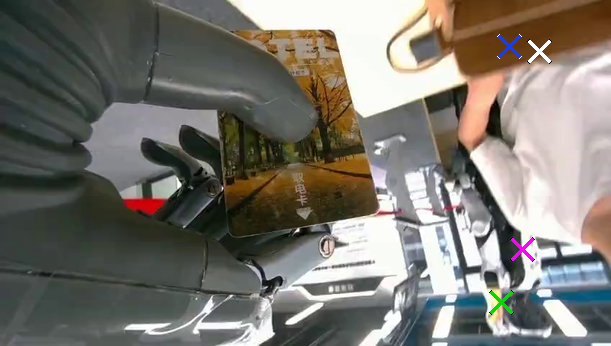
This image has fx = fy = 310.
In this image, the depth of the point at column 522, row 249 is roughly one hundred sixty-two centimetres.
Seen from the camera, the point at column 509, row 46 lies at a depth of twenty-one centimetres.
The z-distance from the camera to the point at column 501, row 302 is one hundred sixty-nine centimetres.
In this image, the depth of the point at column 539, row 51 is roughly twenty-one centimetres.
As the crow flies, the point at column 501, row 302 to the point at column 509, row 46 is one hundred ninety-one centimetres.
